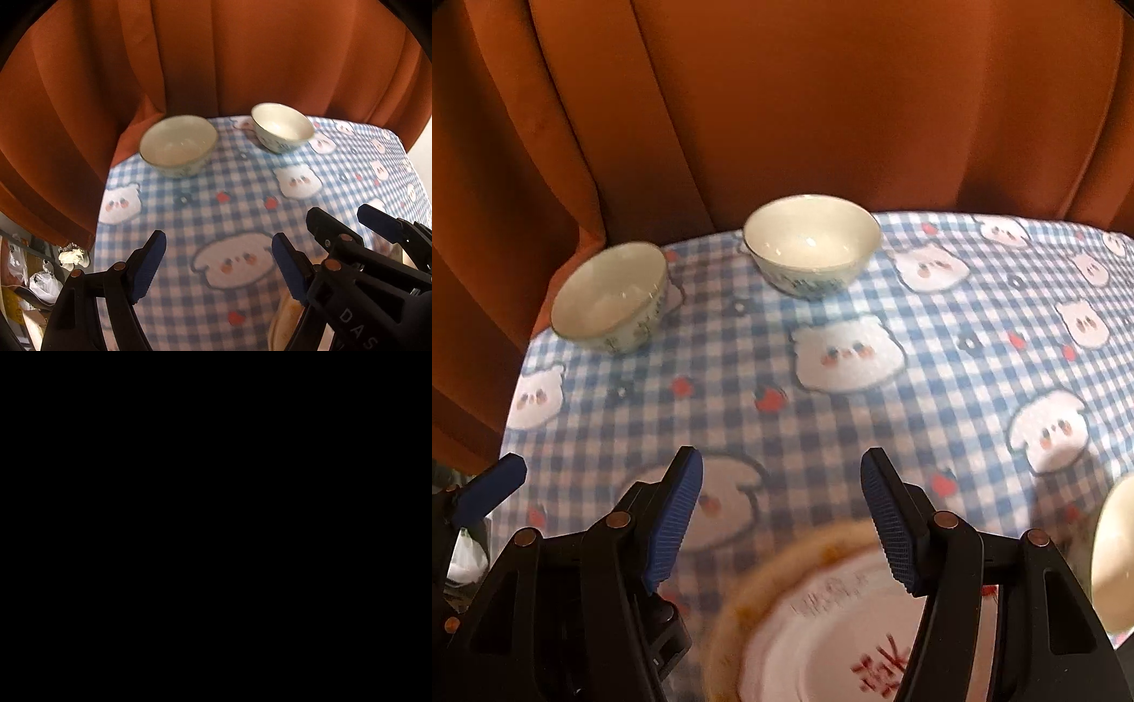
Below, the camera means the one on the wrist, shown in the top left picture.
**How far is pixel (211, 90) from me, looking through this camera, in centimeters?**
31.1 cm

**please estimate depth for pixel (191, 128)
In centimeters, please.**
28.0 cm

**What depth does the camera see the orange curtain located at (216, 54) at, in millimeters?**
240 mm

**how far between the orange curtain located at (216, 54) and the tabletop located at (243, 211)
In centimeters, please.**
29.4 cm

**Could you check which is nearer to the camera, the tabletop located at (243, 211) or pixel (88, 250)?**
the tabletop located at (243, 211)

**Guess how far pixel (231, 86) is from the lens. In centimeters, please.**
31.5 cm

